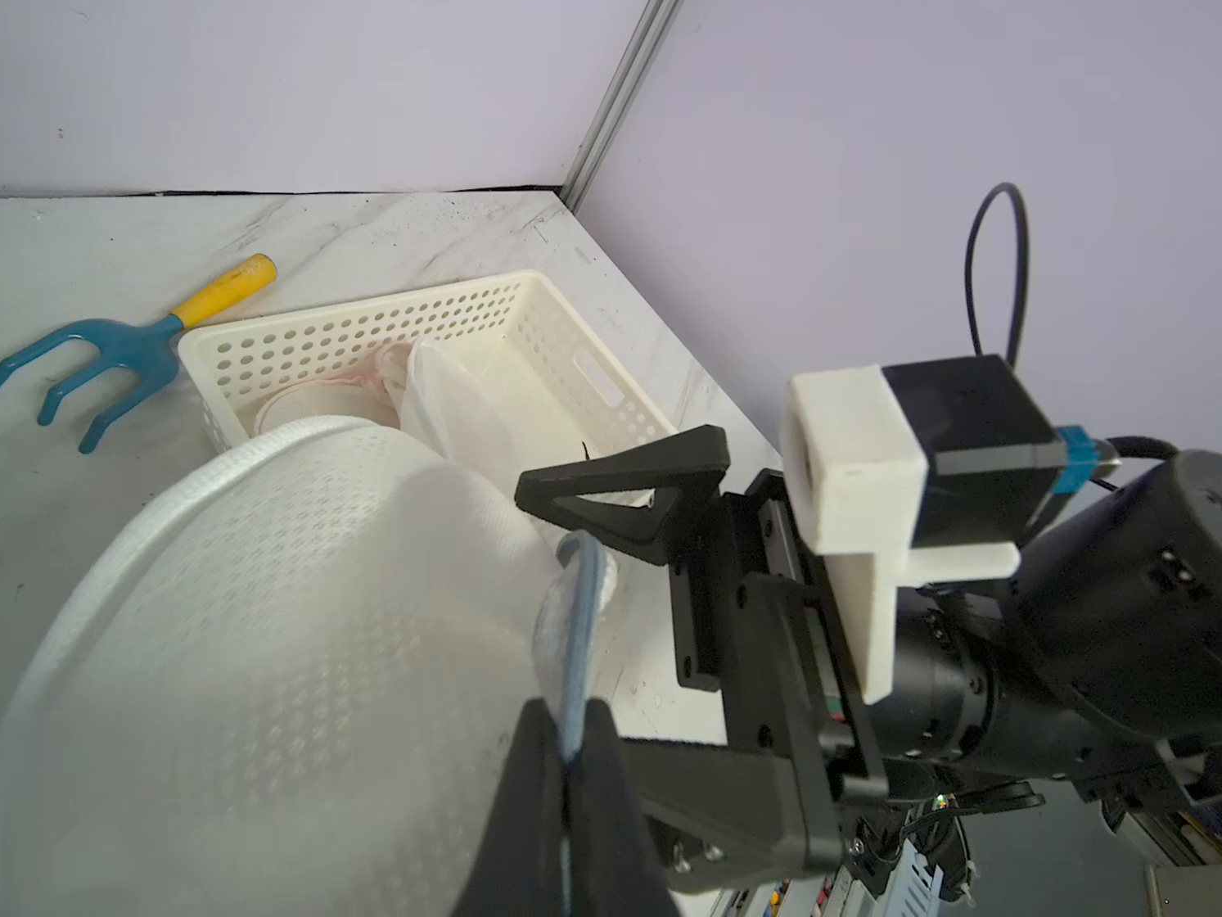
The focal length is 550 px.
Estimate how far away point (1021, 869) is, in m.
0.524
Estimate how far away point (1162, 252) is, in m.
0.511
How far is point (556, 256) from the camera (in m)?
0.779
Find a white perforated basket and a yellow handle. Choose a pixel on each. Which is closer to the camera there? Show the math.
White perforated basket: pixel (567, 399), depth ≈ 59.2 cm
Yellow handle: pixel (251, 277), depth ≈ 47.7 cm
Depths: 47.7 < 59.2
Closer: yellow handle
